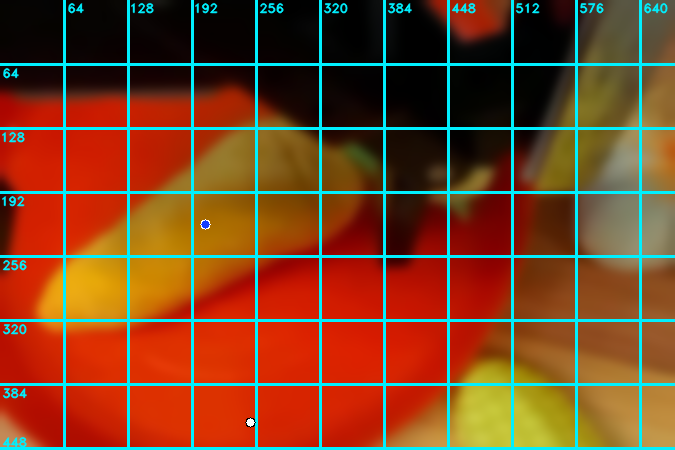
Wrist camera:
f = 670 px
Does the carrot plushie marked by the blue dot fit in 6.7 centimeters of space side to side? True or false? True
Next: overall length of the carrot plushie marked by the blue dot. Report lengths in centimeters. 10
